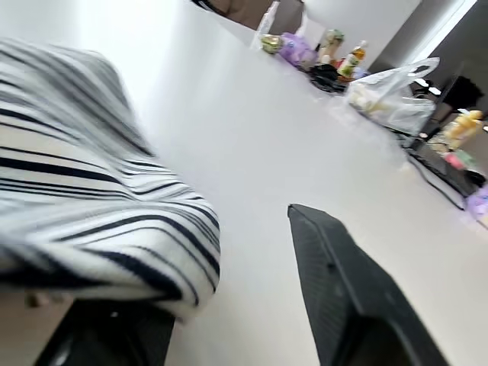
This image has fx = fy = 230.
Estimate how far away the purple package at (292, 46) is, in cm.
78.3
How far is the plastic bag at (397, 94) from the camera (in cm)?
72.1
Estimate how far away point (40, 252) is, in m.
0.068
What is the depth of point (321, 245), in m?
0.065
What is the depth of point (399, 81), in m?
0.712
